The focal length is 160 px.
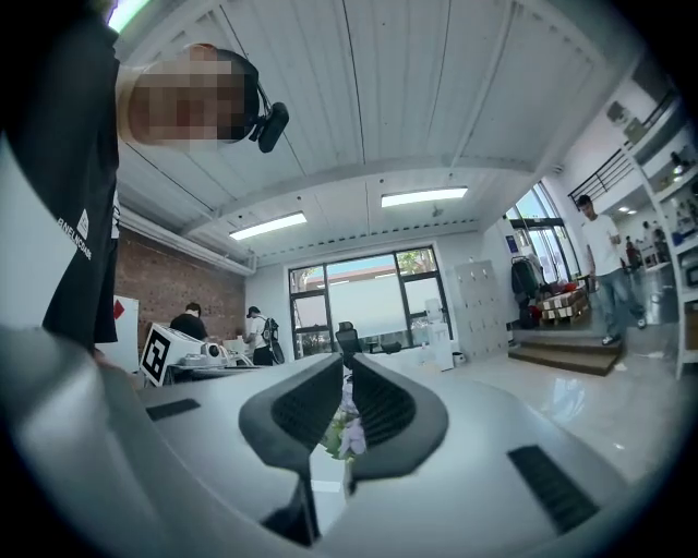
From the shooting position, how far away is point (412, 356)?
275.5 cm

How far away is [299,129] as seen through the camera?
115.5cm

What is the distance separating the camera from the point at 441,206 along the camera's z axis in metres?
2.62

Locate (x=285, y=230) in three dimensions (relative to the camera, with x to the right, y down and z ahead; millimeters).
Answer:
(-1176, -807, 2758)

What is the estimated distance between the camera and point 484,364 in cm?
201.5

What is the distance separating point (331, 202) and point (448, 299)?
2.86 metres

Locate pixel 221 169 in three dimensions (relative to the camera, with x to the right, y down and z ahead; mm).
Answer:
(-1389, -1143, 1309)

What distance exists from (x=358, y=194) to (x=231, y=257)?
10.436 ft

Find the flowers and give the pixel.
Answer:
(346, 435)

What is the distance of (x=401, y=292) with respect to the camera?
3363mm

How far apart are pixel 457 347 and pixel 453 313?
2.177 feet

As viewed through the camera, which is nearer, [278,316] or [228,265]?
[228,265]

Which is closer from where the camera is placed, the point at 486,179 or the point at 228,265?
the point at 486,179

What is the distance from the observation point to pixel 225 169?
1329 mm

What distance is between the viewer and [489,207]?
262.1 centimetres

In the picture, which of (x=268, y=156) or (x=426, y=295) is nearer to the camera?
(x=268, y=156)

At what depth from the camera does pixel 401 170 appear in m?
1.59

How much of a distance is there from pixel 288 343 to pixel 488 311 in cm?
398.2
